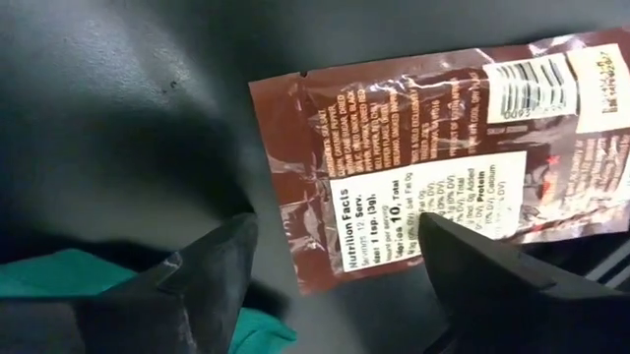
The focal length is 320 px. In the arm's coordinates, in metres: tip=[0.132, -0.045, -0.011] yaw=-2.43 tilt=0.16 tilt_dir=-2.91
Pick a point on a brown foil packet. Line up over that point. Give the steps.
Brown foil packet: at (475, 136)
Spot straight below the gripper: (341, 222)
Gap right in the image ≈ 0.041 m
Gap up in the image ≈ 0.032 m
Image right, in the arm's axes = (cos(yaw), sin(yaw)) = (cos(-2.43), sin(-2.43)) = (-0.757, -0.653)
Image up, in the arm's axes = (-sin(yaw), cos(yaw)) = (0.653, -0.757)
Move = gap right × image right + gap up × image up = 0.041 × (-0.757, -0.653) + 0.032 × (0.653, -0.757) = (-0.010, -0.051) m
New position = tip + move = (0.132, -0.045) + (-0.010, -0.051) = (0.122, -0.096) m
Distance to move = √((-0.010)² + (-0.051)²) = 0.052 m
Lined up before the move (within 0.02 m)? 0.052 ≥ 0.02, so no
